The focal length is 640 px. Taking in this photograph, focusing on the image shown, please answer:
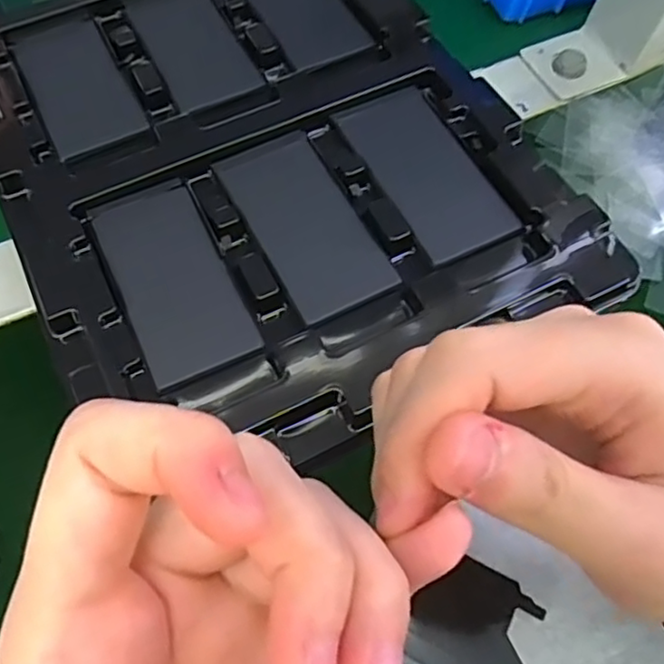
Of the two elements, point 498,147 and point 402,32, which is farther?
point 402,32

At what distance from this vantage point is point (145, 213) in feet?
0.879

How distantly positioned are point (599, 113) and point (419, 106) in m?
0.106

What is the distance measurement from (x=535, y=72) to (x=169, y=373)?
0.256m

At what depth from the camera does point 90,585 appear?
0.105 metres

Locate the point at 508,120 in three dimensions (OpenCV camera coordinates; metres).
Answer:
(0.078, -0.095, 0.293)

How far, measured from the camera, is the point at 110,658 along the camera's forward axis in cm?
10.7

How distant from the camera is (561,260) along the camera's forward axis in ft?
0.862

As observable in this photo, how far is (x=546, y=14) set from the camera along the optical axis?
377 mm

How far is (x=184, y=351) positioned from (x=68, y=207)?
82mm

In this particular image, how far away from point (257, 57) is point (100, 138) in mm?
88

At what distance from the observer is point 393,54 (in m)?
0.310

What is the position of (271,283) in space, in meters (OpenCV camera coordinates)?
(-0.024, -0.020, 0.253)

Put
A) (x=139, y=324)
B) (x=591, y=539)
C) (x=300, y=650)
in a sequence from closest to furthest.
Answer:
(x=300, y=650), (x=591, y=539), (x=139, y=324)

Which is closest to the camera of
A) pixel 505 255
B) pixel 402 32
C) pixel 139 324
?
pixel 139 324

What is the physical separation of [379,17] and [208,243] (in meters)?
0.155

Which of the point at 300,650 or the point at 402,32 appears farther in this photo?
the point at 402,32

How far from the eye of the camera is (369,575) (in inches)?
4.60

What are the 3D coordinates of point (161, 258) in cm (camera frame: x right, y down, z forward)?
(-7.1, -3.1, 26.0)

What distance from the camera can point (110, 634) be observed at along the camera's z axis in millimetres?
108

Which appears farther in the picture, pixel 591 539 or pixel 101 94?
pixel 101 94

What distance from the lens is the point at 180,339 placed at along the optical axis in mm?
245

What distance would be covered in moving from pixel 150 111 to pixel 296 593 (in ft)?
0.826
